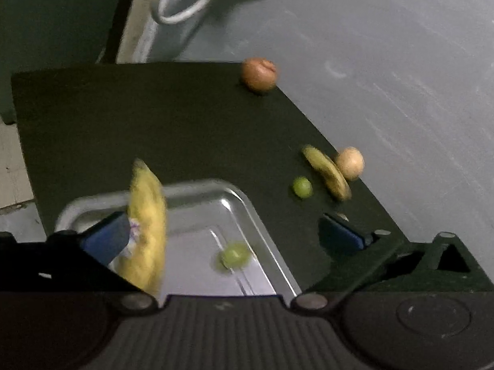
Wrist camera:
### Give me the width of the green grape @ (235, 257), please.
~3.1 cm

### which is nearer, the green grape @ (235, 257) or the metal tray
the green grape

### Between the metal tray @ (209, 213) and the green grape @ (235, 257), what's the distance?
~6.1 cm

